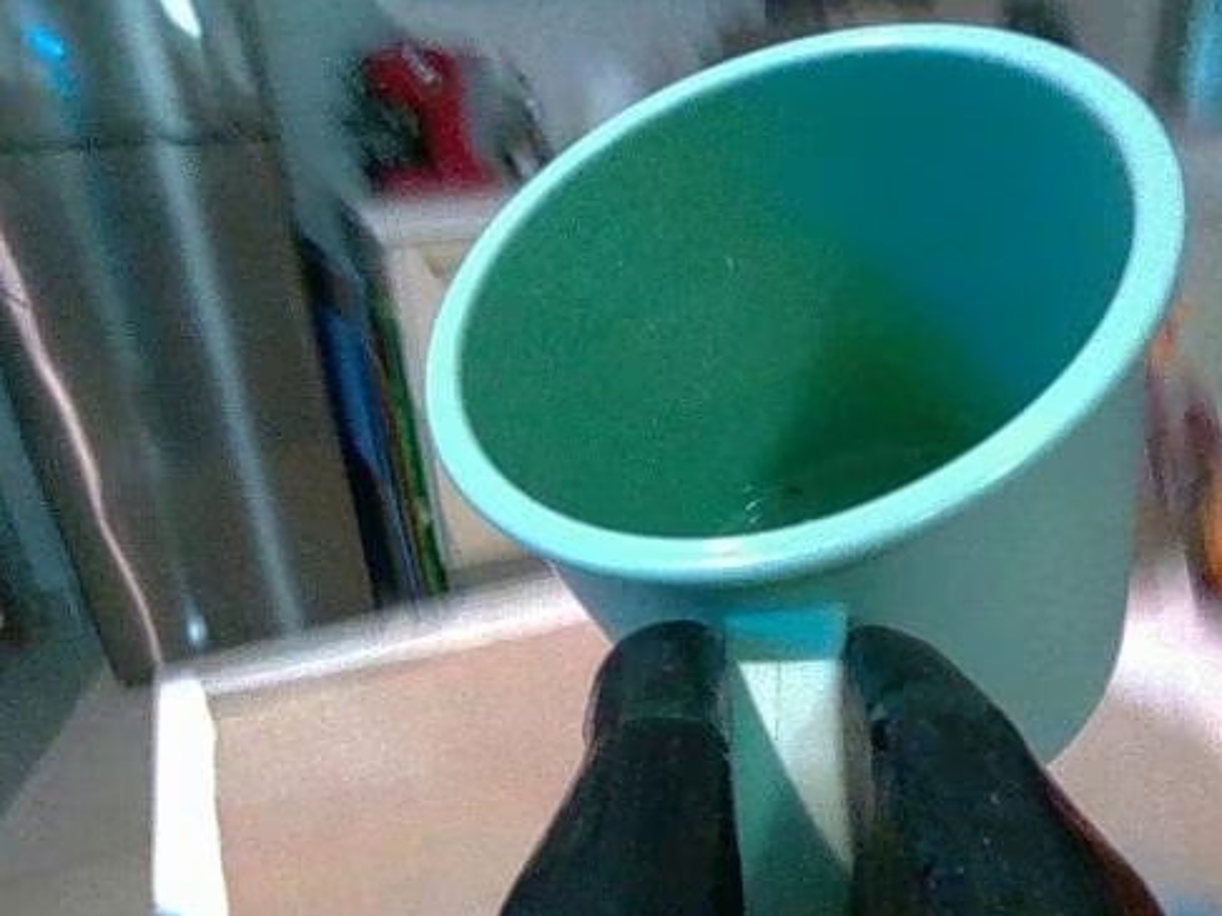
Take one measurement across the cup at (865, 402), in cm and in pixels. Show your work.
Real span ≈ 9.6 cm
Opposite edges: (676, 86), (1067, 738)
Span in pixels = √((1067 - 676)² + (738 - 86)²) = 760 px
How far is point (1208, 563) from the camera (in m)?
0.42
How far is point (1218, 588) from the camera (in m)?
0.41
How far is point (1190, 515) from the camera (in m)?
0.44
